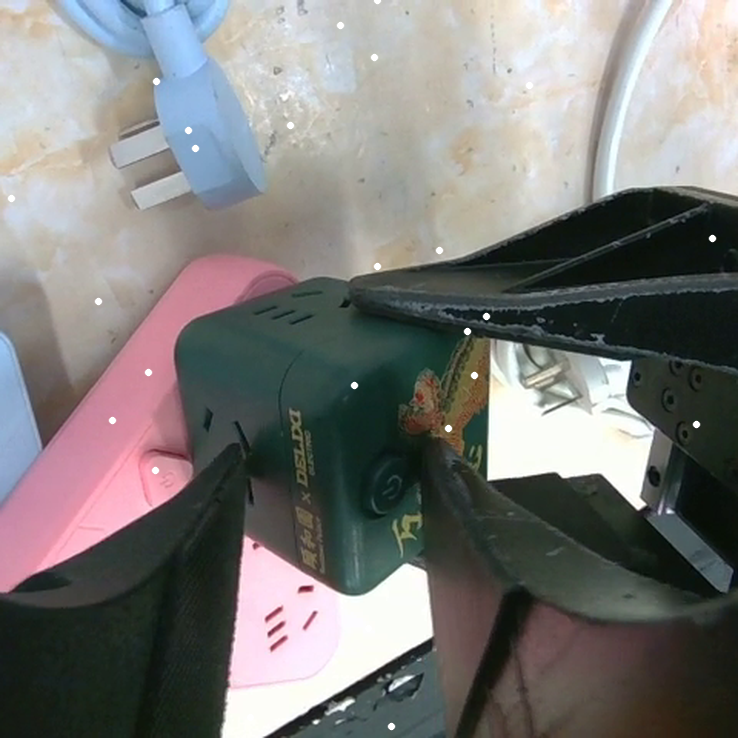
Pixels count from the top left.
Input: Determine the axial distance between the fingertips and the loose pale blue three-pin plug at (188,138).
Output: About 65 millimeters
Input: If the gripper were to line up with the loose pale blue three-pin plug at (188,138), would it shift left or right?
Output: Left
